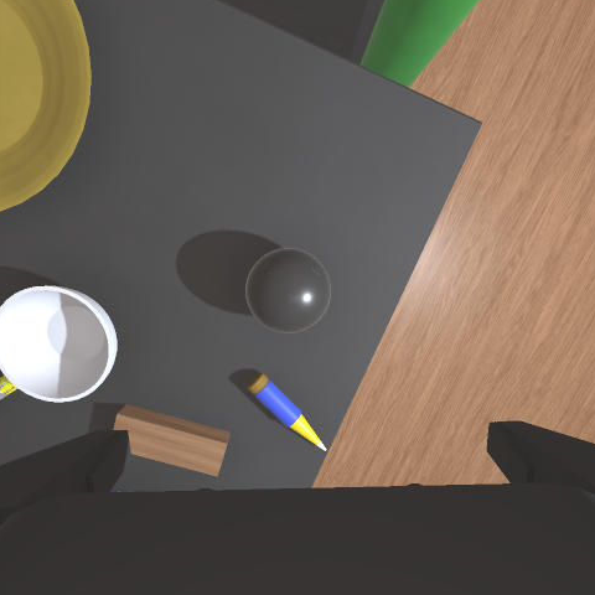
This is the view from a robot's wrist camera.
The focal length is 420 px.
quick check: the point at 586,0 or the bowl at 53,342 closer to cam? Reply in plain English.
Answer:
The bowl at 53,342 is closer.
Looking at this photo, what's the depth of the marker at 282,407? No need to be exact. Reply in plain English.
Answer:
33 centimetres, roughly.
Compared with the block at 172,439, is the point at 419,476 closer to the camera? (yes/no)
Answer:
no
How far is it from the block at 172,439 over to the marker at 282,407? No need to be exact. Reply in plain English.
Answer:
Looks like 9 centimetres.
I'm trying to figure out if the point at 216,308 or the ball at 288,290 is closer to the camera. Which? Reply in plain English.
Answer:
Pretty sure it's the ball at 288,290.
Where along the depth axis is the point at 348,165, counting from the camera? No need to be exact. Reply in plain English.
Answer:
It's 32 centimetres away.
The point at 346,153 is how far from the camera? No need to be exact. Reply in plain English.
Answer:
Somewhere near 31 centimetres.
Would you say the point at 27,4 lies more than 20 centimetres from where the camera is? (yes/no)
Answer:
yes
